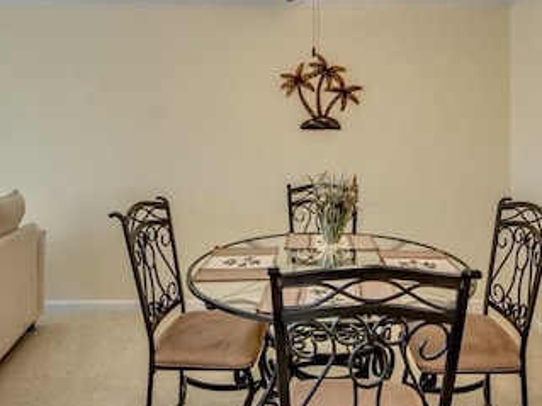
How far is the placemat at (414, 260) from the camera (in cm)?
218.8
